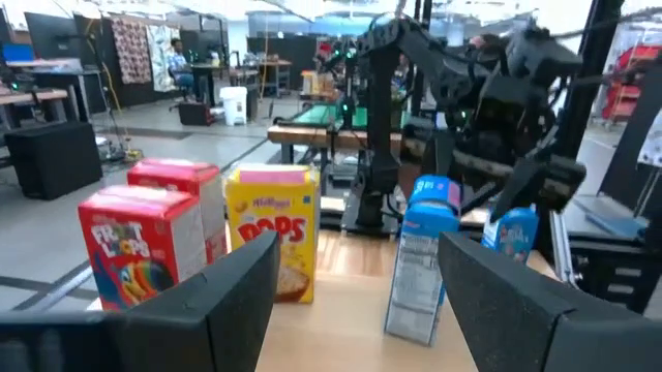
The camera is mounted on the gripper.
When the point at (387, 182) and the point at (523, 242) are compared by camera distance, the farther is the point at (387, 182).
Depth-wise, of the point at (482, 335) and the point at (395, 36), the nearer is the point at (482, 335).
Checking the point at (508, 248) against the point at (265, 17), the farther from the camera turns out to be the point at (265, 17).
The actual distance between the point at (482, 335) and the point at (30, 188) is close to 3844 mm.
Measured point to point, the point at (265, 17) and the point at (523, 242) are 5536 mm apart.
Between the point at (508, 248) and the point at (395, 36), the distance is 420 mm.
The range from the camera to the point at (30, 188) is 2864 mm.
